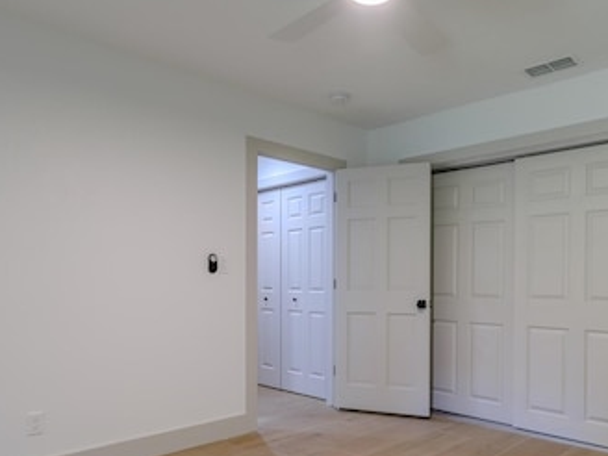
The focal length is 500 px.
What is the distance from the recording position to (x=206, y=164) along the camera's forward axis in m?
3.73

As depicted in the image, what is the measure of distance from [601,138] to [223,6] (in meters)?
2.48

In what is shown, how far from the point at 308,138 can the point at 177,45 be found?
4.45 feet

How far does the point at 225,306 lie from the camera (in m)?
3.72

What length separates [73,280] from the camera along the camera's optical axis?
3125mm

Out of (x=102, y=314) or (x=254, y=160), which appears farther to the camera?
(x=254, y=160)

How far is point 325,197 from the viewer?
4.88 m

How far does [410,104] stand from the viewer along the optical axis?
4.11m

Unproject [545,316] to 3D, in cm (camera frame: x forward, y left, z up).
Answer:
(342, -179, -65)

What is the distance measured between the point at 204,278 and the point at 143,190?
0.71 m

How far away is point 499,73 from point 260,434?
3.08 metres

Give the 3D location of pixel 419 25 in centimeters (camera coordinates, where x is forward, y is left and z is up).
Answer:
(221, -51, 86)

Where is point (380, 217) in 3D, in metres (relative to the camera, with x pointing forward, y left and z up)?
(4.29, -0.68, 0.08)

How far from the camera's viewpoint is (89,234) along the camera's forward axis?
3.21 metres

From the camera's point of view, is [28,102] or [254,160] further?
[254,160]

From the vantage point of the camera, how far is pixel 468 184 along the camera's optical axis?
4.12 meters

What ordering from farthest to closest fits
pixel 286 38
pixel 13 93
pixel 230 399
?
pixel 230 399
pixel 13 93
pixel 286 38

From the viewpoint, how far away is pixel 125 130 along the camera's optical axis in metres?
3.42

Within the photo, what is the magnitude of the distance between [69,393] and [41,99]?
5.50 ft

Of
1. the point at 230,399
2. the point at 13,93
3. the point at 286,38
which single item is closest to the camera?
the point at 286,38

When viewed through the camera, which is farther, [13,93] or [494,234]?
[494,234]

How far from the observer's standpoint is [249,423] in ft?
12.1

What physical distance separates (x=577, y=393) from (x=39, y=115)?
3.80m
